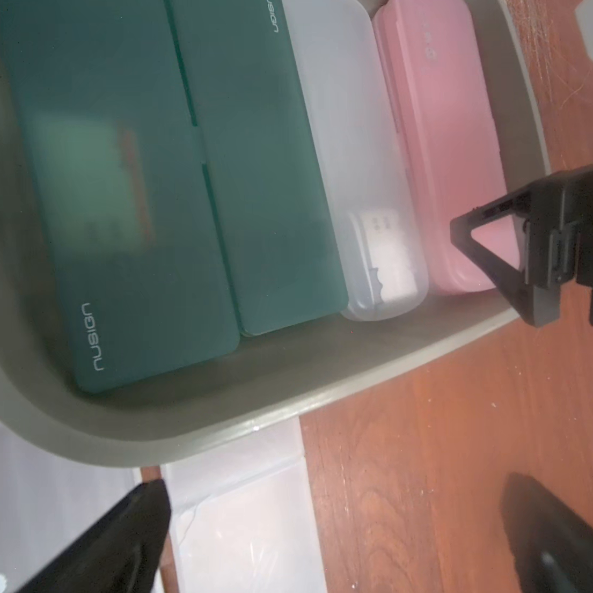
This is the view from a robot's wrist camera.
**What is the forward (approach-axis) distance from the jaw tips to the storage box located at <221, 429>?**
~1.6 inches

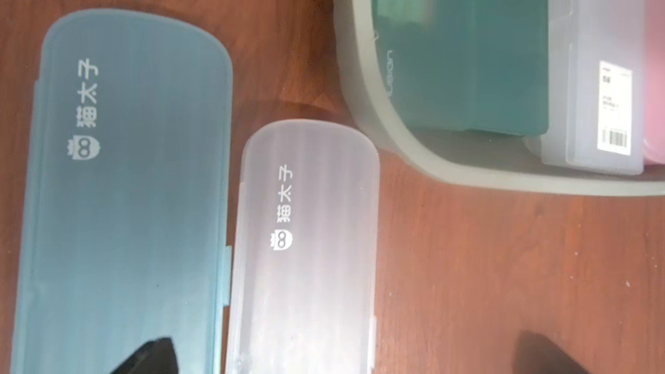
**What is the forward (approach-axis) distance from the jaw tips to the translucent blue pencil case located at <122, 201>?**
~2.5 inches

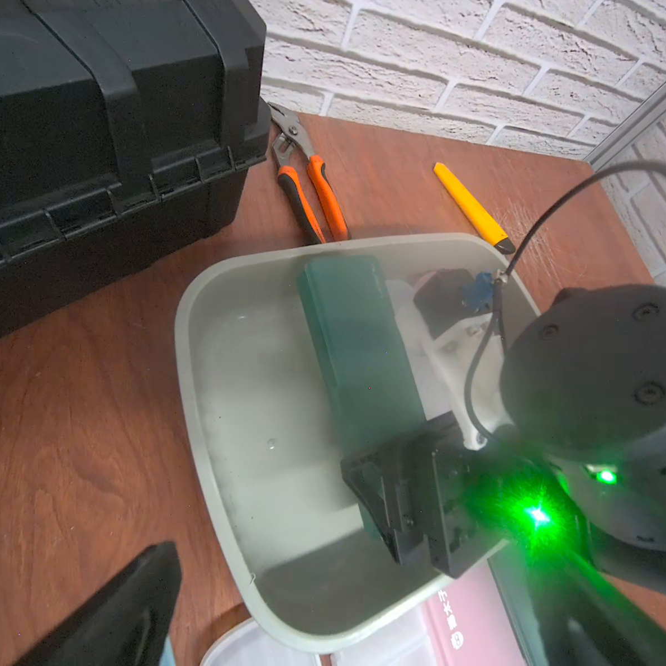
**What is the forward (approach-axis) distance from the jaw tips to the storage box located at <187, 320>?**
~6.7 inches

